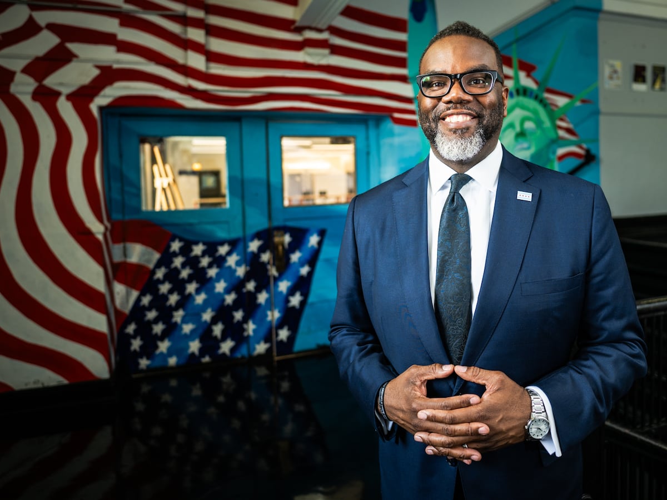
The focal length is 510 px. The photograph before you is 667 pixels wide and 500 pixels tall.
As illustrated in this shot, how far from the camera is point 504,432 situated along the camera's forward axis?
99cm

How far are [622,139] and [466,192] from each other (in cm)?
595

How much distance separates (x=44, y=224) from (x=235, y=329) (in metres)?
1.68

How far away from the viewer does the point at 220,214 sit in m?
4.58

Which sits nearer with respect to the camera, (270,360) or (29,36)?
(29,36)

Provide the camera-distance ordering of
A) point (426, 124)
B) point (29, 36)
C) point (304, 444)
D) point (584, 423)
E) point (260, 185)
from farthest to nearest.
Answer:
point (260, 185) > point (29, 36) > point (304, 444) > point (426, 124) > point (584, 423)

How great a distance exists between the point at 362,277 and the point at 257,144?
11.7 feet

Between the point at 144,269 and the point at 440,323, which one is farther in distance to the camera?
the point at 144,269

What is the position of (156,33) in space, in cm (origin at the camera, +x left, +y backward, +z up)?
(135, -407, 166)

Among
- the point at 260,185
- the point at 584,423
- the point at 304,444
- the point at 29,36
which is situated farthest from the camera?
the point at 260,185

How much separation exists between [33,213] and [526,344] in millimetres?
3798

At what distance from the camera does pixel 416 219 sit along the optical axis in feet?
4.02

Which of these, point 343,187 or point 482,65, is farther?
point 343,187

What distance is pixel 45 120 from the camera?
384 centimetres

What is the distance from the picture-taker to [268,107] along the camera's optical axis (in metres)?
4.40

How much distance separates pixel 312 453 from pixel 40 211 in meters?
2.60

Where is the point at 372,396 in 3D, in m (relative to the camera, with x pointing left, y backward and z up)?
(-0.09, -1.15, -0.33)

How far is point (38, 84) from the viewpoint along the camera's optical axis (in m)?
3.79

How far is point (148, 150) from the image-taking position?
4.43 meters

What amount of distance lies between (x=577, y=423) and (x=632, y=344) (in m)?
0.23

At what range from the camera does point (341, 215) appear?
4.89 meters

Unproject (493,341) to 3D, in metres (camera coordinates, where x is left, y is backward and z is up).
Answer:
(-0.34, -1.08, -0.20)

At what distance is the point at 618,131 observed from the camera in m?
6.05
